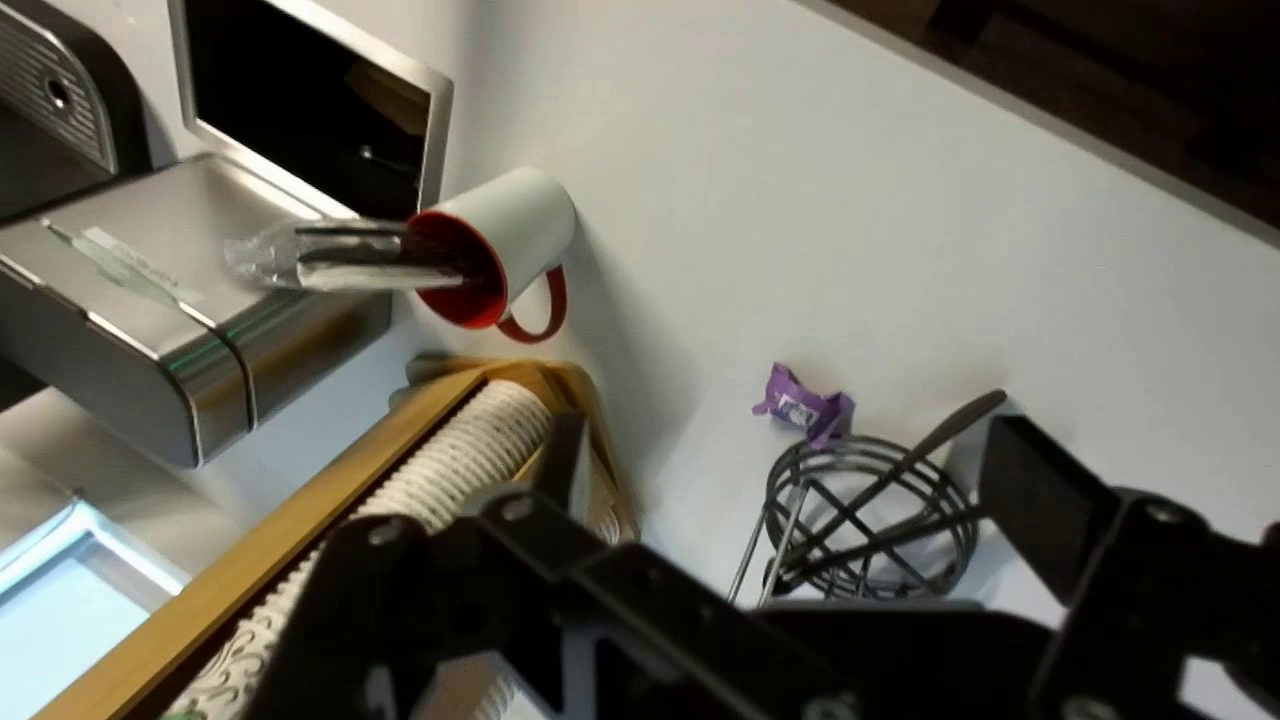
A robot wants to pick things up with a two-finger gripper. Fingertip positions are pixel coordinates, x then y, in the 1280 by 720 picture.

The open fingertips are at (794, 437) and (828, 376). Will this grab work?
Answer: Yes

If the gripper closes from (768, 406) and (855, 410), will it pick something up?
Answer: No

